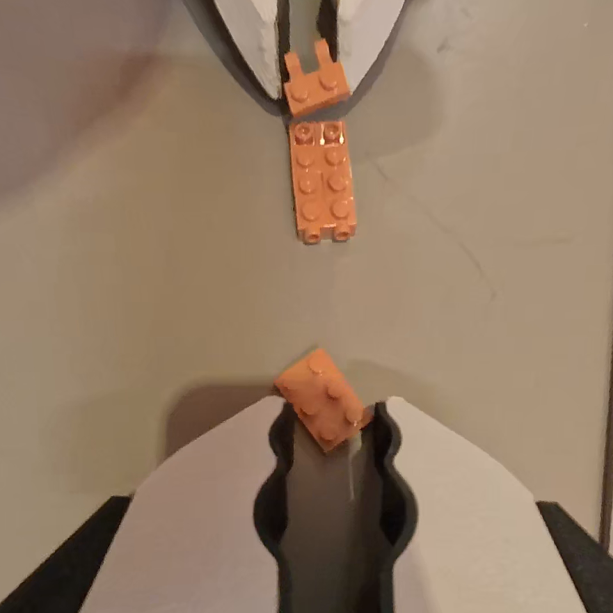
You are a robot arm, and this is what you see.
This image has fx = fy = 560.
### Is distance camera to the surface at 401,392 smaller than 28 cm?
yep

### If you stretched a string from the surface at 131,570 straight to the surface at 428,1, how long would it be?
19 cm

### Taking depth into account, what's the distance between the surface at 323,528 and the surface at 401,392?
4 cm

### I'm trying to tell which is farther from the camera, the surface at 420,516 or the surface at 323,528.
the surface at 323,528

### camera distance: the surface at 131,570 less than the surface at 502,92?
yep

